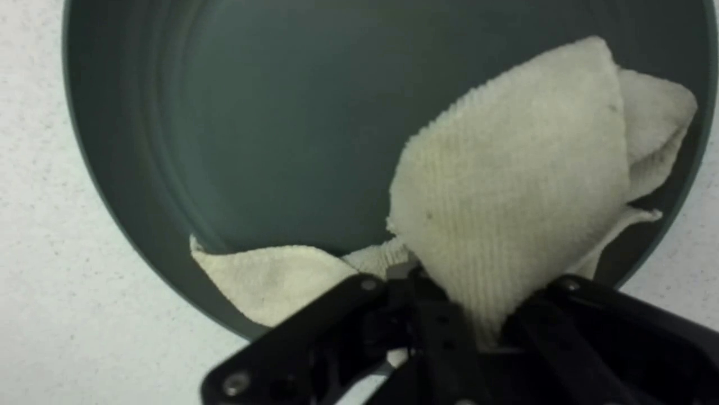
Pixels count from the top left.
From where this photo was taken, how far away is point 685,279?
It's 21.4 cm away.

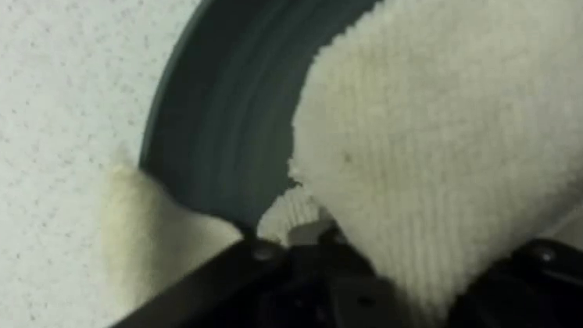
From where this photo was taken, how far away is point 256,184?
It's 20.2 cm away.

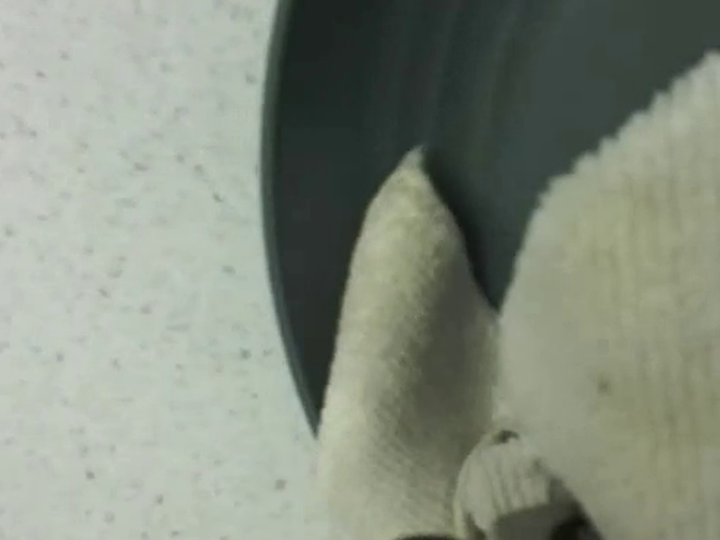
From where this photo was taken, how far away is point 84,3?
It's 23.5 cm away.

